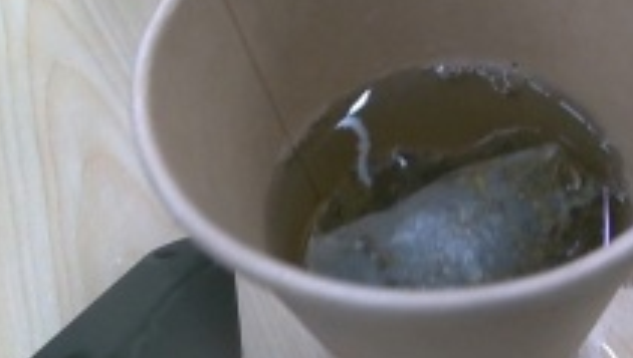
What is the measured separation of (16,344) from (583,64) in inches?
5.52

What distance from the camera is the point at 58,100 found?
0.212m

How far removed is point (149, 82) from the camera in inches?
3.32

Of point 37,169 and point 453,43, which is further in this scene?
point 37,169

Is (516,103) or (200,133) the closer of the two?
(200,133)

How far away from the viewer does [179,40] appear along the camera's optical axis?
93mm

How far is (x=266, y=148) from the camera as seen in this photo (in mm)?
114

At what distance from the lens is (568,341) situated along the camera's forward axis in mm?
92

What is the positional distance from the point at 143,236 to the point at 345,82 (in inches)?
3.03

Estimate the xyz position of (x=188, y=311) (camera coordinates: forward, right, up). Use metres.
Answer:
(0.083, -0.015, -0.016)

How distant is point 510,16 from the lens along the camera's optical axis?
11.2 centimetres

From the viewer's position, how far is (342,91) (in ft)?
0.410

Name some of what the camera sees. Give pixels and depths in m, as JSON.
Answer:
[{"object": "paper cup", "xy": [438, 151], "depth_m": 0.116}, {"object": "tea bag", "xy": [468, 218], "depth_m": 0.102}]

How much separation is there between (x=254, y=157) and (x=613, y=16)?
61 mm

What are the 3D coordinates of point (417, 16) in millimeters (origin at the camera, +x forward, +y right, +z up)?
(118, 18, 29)

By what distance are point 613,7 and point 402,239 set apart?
48 millimetres

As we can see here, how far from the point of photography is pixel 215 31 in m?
0.099

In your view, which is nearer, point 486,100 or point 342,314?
point 342,314
